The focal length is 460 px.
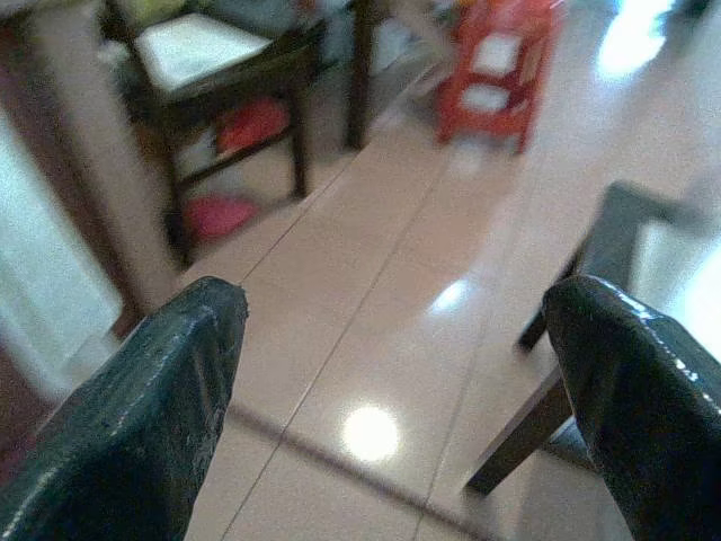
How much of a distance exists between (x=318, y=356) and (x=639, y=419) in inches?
36.88

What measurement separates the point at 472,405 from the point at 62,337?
738mm

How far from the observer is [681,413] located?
0.061 meters

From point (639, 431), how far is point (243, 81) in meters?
0.978

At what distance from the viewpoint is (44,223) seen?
55.3 centimetres

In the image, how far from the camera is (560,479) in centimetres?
83.3

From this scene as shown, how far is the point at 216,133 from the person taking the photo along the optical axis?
43.06 inches

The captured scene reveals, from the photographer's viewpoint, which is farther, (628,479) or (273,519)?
(273,519)

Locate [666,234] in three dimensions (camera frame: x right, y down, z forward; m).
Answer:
(0.455, -0.046, 0.669)

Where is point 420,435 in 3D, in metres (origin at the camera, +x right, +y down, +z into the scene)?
(0.117, 0.328, 0.874)

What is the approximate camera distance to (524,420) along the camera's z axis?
633mm

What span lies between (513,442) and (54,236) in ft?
2.279

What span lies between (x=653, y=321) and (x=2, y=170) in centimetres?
62.7

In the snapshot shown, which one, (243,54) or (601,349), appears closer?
(601,349)

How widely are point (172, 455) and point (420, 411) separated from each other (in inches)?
35.21

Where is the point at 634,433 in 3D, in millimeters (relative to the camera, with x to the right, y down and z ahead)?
(43, 26, 70)

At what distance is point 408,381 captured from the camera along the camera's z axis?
0.949 metres

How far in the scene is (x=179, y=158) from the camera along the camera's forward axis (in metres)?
0.913

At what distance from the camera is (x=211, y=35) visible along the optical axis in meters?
1.008

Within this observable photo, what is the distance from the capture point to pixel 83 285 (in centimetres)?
63.0

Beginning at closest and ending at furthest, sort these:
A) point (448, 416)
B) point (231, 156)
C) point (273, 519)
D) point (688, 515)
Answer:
point (688, 515)
point (273, 519)
point (448, 416)
point (231, 156)

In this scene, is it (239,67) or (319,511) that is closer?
(319,511)

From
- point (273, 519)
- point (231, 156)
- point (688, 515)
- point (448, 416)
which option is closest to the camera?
point (688, 515)
